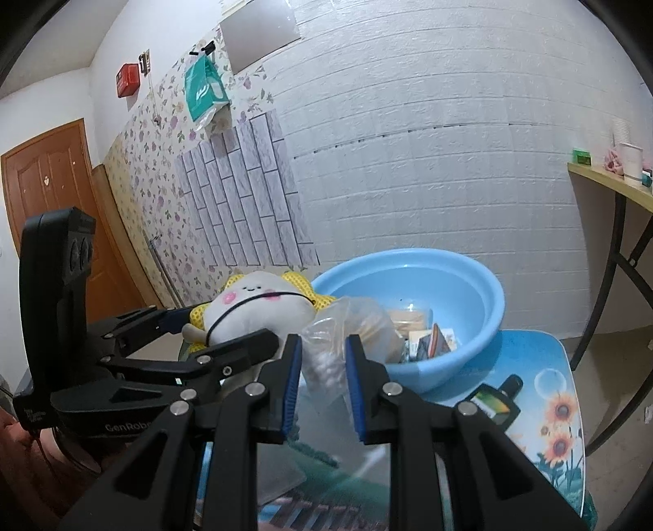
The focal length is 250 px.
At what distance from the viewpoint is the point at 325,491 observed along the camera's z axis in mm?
167

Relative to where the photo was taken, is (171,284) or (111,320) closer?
(111,320)

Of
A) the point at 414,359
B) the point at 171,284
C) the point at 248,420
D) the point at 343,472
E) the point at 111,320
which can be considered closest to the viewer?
the point at 248,420

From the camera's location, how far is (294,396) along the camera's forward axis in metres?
0.084

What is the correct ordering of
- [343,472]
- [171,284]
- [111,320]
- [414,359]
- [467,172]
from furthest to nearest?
1. [171,284]
2. [467,172]
3. [414,359]
4. [343,472]
5. [111,320]

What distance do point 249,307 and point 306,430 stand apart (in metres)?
0.180

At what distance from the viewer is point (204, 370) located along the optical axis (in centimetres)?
9.4

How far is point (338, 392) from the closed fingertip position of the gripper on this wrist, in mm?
26

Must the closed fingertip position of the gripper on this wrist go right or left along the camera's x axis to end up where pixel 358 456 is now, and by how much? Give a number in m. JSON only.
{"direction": "right", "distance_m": 0.033}

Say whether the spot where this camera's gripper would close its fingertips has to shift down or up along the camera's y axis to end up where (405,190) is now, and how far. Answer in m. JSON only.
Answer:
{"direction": "up", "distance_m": 0.280}

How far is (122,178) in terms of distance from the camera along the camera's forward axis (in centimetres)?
119.7

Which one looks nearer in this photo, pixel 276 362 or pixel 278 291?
pixel 276 362

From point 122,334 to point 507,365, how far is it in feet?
1.231

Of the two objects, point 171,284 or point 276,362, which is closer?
point 276,362

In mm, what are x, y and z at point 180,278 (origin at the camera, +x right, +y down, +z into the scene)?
(-921, 19, 1424)

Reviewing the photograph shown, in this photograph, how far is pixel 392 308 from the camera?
377 millimetres

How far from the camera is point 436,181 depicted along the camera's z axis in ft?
2.016

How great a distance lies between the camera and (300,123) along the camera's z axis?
0.677 meters

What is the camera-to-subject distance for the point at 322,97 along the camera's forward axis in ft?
1.986

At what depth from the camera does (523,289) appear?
0.632 meters

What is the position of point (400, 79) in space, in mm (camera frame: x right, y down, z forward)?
(206, -528, 498)

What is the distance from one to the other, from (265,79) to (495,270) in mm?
964

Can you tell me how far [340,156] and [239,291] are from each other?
651 millimetres

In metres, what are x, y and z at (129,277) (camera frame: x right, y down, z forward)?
(-1.603, 0.017, 1.612)

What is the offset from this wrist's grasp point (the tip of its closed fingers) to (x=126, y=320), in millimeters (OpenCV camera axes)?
(-140, -5, 5)

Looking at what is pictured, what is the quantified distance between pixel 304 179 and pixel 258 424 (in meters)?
0.794

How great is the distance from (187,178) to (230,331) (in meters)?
1.116
